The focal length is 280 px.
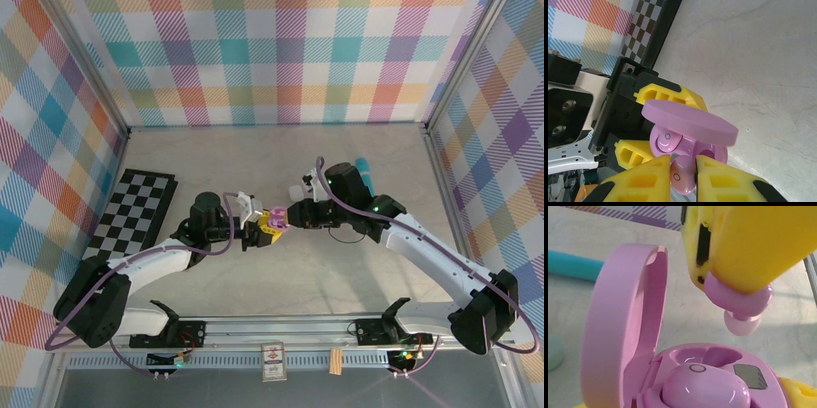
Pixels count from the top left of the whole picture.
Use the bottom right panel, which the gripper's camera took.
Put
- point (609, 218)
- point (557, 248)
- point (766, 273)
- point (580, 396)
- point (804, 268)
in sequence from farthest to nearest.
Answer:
point (609, 218)
point (804, 268)
point (557, 248)
point (580, 396)
point (766, 273)

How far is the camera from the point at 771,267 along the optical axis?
2.85 inches

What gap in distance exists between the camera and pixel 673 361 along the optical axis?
0.088m

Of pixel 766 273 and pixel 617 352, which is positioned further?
pixel 766 273

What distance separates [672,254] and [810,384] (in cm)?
34.3

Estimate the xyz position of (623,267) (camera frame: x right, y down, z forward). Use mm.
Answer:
(-11, -8, 55)

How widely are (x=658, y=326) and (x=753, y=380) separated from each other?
41 mm

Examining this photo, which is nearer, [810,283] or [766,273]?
[766,273]

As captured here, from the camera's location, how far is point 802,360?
36.8 centimetres

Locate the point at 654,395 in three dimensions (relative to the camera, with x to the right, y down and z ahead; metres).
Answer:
(-0.006, 0.021, 0.068)

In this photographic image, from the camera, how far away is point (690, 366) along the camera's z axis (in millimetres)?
71

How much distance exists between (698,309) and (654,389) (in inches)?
14.34

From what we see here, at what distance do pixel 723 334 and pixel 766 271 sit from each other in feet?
1.071

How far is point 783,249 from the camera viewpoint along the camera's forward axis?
69 millimetres

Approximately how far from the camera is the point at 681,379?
0.066 meters

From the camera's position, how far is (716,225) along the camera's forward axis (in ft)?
0.259

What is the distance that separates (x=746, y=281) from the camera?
76mm

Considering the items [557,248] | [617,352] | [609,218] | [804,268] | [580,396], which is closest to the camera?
[617,352]

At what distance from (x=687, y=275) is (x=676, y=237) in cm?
15.1

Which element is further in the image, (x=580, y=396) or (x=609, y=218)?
(x=609, y=218)

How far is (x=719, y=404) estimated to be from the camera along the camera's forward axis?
6.1 centimetres

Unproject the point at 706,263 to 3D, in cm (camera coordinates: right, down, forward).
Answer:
(0.8, -1.4, 8.9)

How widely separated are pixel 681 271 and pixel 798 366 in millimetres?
261
